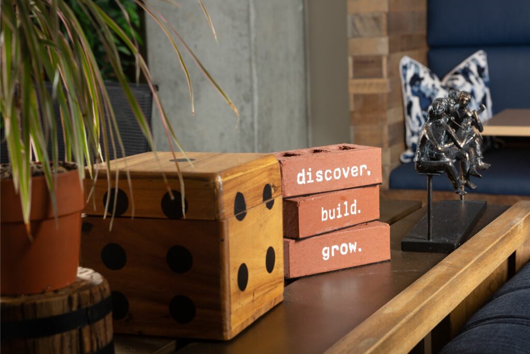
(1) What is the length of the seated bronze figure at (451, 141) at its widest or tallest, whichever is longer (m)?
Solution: 0.19 m
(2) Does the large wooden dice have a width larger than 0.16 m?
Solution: yes
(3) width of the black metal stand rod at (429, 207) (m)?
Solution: 0.01 m
